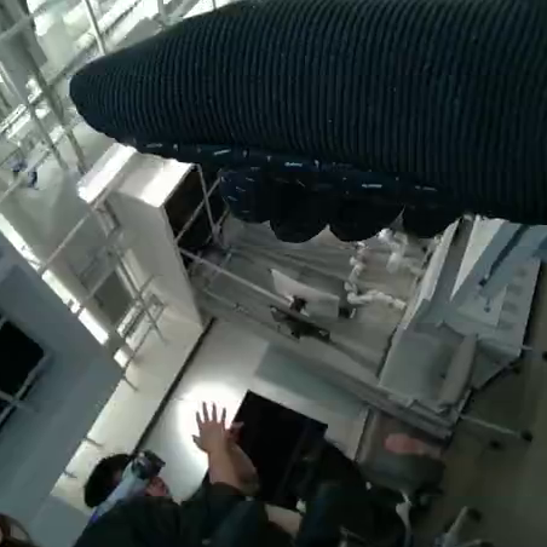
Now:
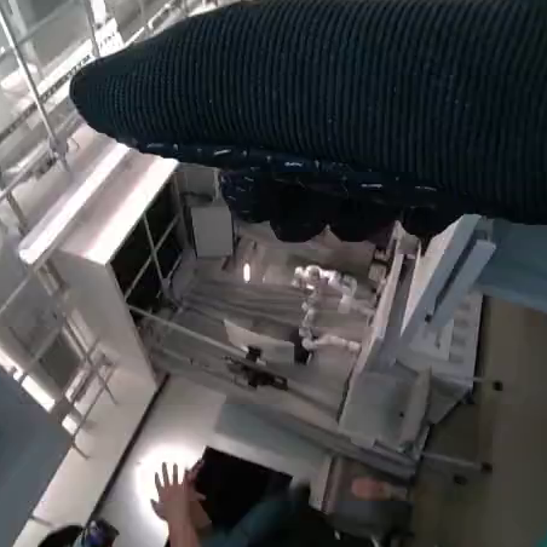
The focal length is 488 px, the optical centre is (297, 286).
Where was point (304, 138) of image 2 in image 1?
on the gripper
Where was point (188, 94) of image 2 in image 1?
on the gripper
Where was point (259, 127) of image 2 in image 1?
on the gripper
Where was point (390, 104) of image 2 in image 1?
on the gripper
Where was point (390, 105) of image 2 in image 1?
on the gripper
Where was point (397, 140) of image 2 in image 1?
on the gripper
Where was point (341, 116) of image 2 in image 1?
on the gripper
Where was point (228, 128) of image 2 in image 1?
on the gripper
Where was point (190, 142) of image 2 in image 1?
on the gripper
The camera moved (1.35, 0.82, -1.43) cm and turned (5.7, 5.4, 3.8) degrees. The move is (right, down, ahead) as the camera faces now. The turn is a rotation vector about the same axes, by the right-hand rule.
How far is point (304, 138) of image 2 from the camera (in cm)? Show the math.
Match in image 1: it moves with the camera, so can't triangulate
Estimated depth ≈ 7.3 cm
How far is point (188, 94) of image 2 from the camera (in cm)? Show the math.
Match in image 1: it moves with the camera, so can't triangulate
Estimated depth ≈ 7.6 cm
